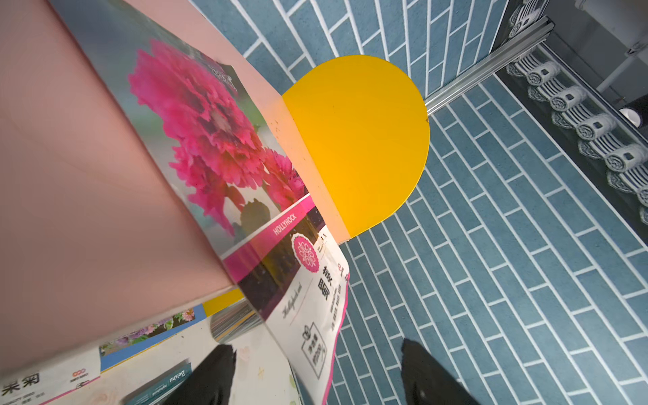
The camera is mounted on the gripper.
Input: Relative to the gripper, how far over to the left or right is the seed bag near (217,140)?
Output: left 0.050 m
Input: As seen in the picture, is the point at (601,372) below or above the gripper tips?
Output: below
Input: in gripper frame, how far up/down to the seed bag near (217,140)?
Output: up 0.069 m
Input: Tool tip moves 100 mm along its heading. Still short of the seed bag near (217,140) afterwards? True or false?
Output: false
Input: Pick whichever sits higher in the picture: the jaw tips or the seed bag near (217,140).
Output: the seed bag near (217,140)
